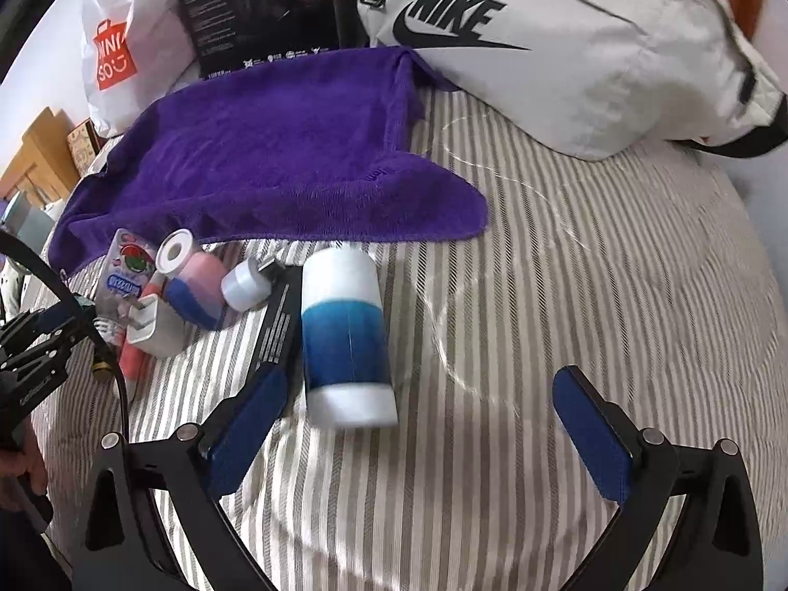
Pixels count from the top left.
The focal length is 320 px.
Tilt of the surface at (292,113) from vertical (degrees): 89 degrees
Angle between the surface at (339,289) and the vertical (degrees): 86 degrees
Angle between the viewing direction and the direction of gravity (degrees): 27 degrees
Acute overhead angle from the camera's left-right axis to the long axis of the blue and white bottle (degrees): 83 degrees
